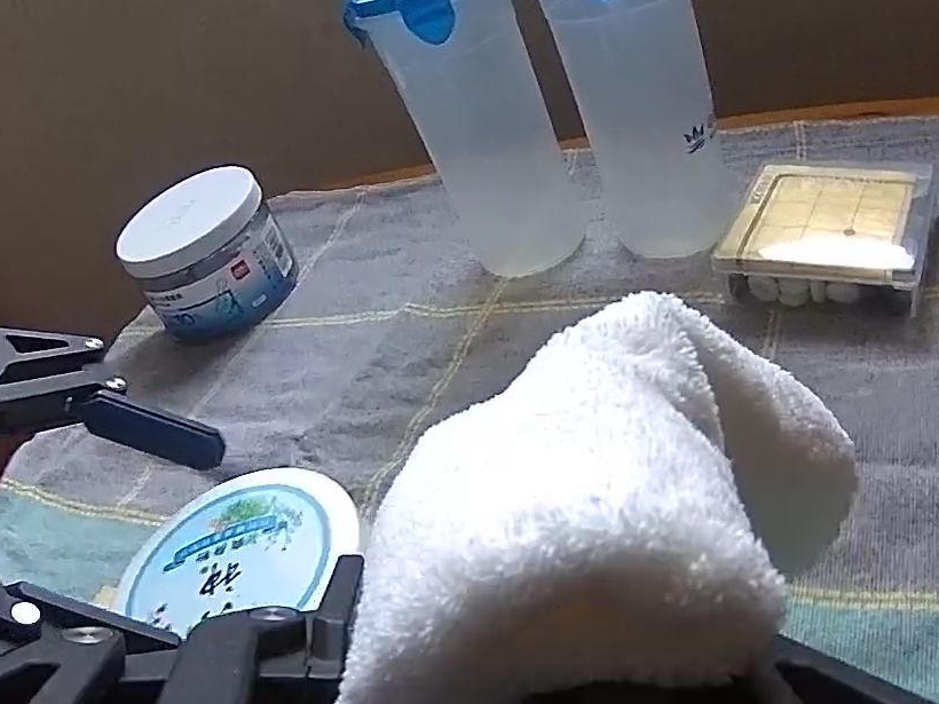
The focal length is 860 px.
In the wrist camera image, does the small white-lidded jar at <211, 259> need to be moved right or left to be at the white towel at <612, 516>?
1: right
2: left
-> 1
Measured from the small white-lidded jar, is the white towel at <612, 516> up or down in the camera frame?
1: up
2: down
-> 2
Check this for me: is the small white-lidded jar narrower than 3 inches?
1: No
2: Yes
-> 1
